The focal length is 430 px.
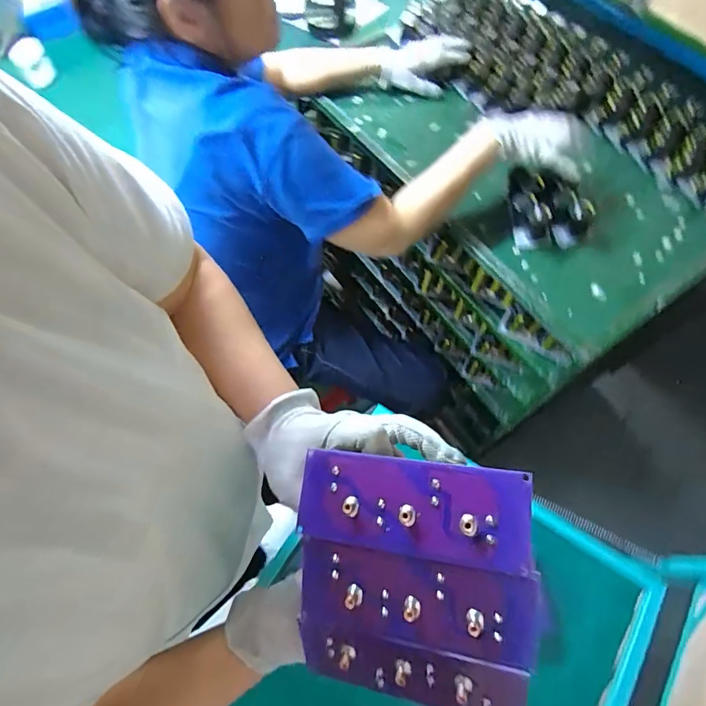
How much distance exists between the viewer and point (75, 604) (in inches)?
8.15

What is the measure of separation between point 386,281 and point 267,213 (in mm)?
516

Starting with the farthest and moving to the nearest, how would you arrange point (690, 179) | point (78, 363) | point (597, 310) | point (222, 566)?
point (690, 179) > point (597, 310) > point (222, 566) > point (78, 363)

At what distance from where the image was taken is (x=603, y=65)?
0.848 metres

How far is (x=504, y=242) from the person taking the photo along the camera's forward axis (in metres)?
0.753

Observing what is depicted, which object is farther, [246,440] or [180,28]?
[180,28]

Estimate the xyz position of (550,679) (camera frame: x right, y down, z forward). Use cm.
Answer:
(33.7, 55.7, 73.6)

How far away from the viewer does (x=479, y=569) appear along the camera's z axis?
0.785ft

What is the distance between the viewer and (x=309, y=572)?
27.2 cm

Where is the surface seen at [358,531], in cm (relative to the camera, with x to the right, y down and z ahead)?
(0.4, 10.9, 26.2)

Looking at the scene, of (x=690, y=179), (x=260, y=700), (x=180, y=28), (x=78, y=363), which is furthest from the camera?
(x=260, y=700)

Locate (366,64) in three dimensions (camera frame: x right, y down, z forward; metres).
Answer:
(0.027, -0.584, 0.873)

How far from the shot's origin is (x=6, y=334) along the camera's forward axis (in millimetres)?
188

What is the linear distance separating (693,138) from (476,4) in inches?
21.60

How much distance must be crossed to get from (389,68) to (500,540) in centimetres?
92.4

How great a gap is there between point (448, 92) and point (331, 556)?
93.0 cm

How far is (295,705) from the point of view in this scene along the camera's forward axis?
0.829 meters

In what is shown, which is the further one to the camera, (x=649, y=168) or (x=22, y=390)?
(x=649, y=168)

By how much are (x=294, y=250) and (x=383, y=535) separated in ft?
1.841

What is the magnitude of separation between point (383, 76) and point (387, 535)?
0.915 m

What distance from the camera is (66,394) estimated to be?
20.2 cm

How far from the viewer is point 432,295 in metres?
0.947

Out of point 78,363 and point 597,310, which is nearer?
point 78,363
